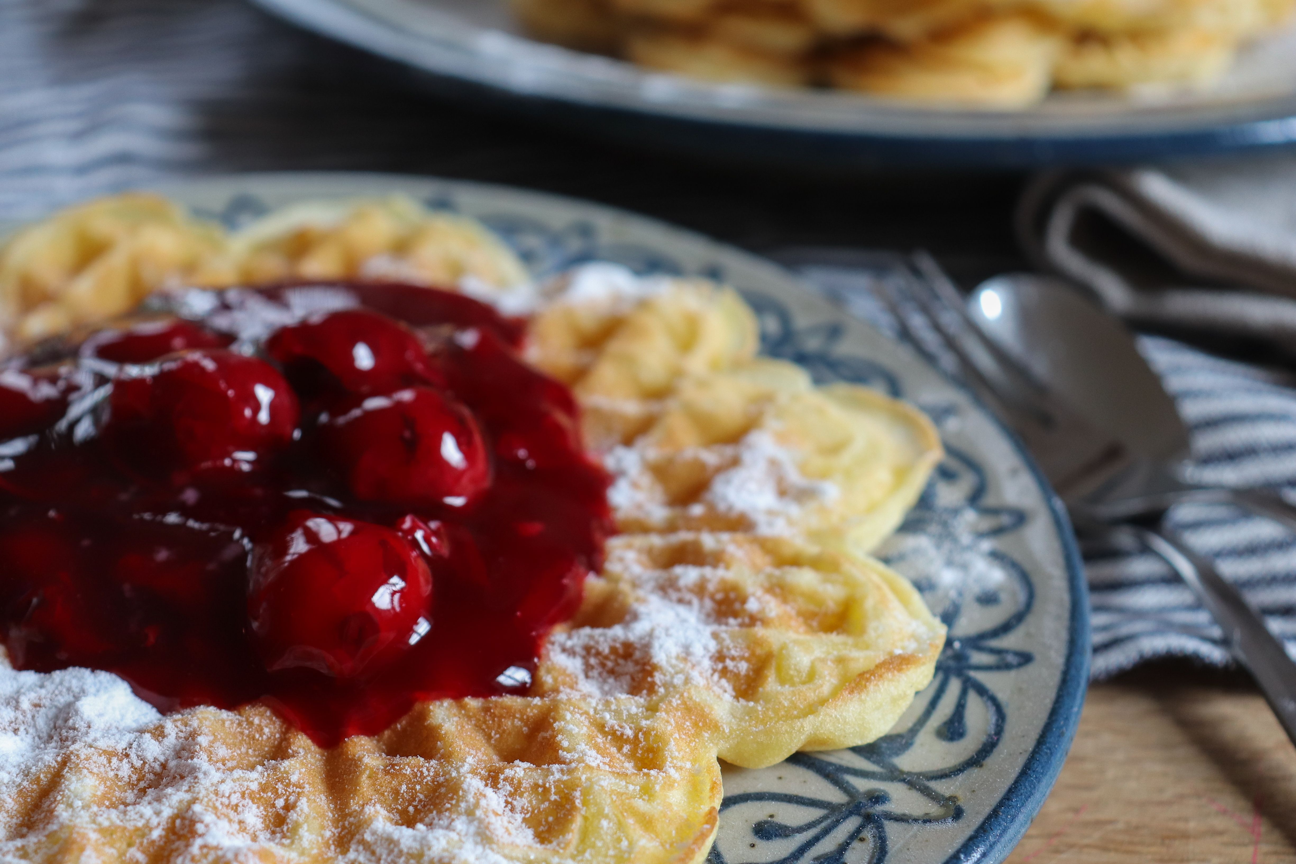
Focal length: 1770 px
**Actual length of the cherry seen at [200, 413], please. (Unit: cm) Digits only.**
2

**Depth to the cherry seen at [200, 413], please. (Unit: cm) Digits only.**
21

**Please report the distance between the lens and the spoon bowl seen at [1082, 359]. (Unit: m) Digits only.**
0.29

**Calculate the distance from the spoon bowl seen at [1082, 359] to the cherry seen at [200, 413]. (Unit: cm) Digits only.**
15

